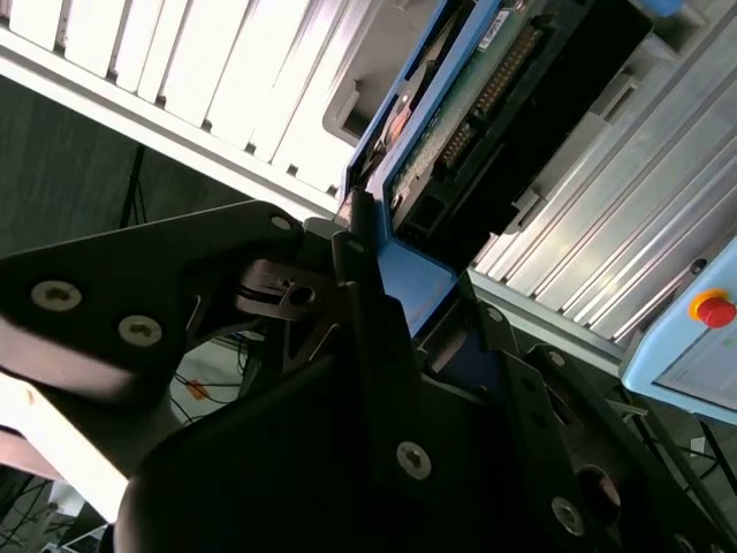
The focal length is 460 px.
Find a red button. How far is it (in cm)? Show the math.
Pixel: (715, 311)
Opposite edges: (705, 300), (727, 323)
Size in the image = sqrt((727 - 705)**2 + (323 - 300)**2) = 32 px
True size ~ 2.9 cm
Distance = focal length * true size / size in the image = 460 * 2.9 / 32 = 41.7 cm
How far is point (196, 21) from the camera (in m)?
0.343
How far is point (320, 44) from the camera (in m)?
0.353
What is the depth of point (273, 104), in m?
0.376
